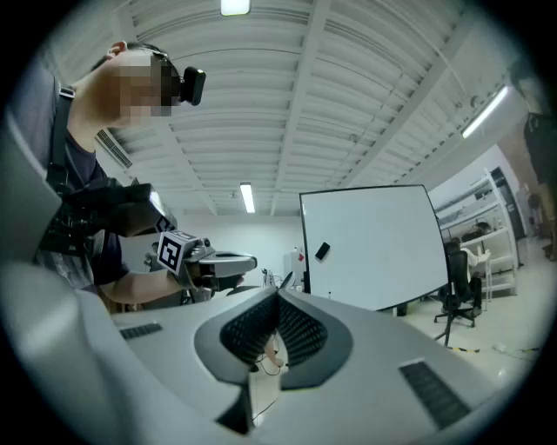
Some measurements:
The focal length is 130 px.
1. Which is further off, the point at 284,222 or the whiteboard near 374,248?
The point at 284,222 is further.
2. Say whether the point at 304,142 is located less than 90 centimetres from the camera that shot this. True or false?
false
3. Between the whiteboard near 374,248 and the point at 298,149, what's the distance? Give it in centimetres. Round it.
roughly 191 centimetres
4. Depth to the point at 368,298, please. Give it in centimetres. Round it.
The point at 368,298 sits about 69 centimetres away.
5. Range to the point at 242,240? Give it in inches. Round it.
About 152 inches.
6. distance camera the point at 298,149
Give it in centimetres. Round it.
202 centimetres.
